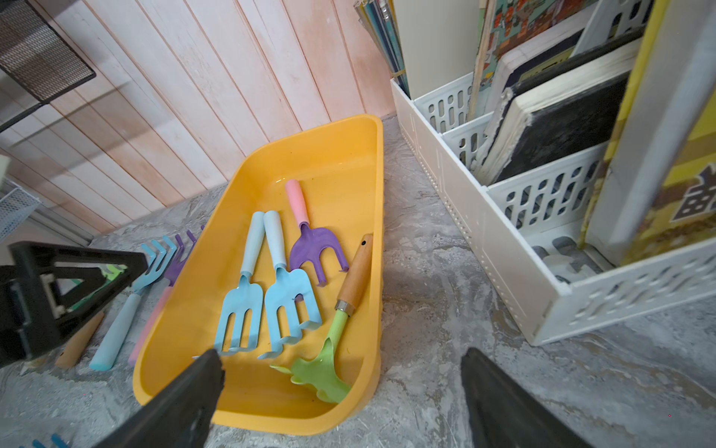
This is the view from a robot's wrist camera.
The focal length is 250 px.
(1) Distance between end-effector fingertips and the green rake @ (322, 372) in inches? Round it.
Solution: 6 inches.
